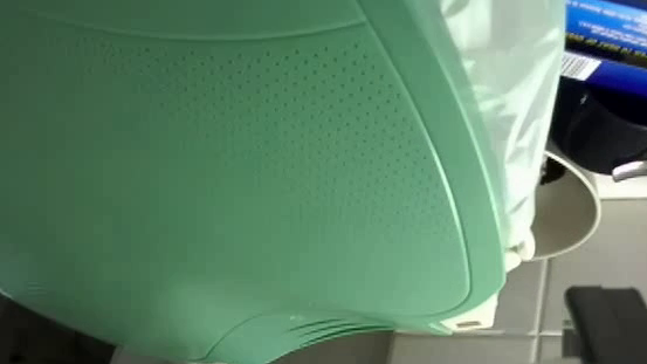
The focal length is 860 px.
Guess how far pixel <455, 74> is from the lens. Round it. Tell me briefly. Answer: Approximately 21 cm.
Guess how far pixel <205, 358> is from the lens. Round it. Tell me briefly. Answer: Approximately 36 cm.
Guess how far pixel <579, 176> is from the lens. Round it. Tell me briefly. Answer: Approximately 47 cm.
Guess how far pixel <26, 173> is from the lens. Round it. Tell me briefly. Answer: Approximately 30 cm.
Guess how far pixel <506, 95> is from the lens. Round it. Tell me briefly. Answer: Approximately 22 cm.
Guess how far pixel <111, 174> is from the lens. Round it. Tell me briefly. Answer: Approximately 28 cm.
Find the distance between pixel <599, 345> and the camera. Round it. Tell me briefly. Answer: Looks like 14 cm.
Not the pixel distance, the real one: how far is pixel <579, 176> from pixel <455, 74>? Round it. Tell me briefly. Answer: Close to 29 cm.
